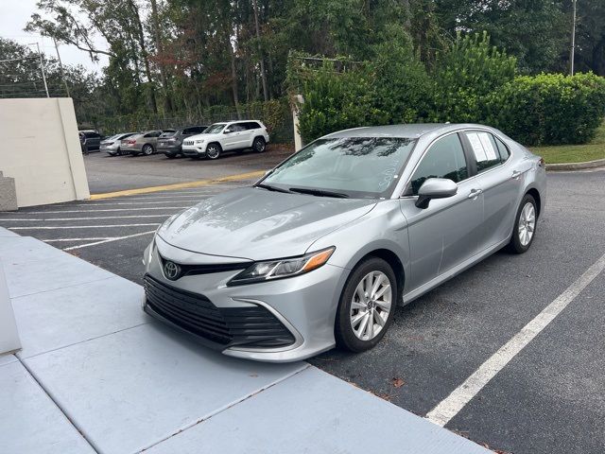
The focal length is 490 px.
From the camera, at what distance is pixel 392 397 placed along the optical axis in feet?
9.87

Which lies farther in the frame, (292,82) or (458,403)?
(292,82)

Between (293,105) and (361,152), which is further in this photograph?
(293,105)

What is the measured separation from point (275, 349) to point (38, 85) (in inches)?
2504

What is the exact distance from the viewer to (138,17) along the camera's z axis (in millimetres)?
42031

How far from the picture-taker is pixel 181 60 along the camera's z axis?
1342 inches

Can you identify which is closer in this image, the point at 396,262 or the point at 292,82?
the point at 396,262

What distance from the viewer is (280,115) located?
2691 cm

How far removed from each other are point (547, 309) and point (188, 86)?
1381 inches

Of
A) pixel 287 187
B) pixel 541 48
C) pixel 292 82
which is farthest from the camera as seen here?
pixel 541 48

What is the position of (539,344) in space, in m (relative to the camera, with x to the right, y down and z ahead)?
(1.71, 0.85, 3.56)

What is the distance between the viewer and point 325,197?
13.1 feet

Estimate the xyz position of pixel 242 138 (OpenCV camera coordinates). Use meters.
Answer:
(-2.97, -4.37, 24.36)

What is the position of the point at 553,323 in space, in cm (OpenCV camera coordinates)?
(198, 76, 388)

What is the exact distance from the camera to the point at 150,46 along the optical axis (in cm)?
4331

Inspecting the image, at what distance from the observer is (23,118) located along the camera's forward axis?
10.9 meters

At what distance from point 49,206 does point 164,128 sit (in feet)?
96.5

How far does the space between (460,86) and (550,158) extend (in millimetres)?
3794

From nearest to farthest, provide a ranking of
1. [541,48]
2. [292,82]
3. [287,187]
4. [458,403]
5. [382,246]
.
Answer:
[458,403], [382,246], [287,187], [292,82], [541,48]

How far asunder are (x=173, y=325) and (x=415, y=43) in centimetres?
2084

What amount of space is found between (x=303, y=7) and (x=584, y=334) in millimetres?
21214

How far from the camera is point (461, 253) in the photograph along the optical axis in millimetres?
4406

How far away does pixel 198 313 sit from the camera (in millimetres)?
3305
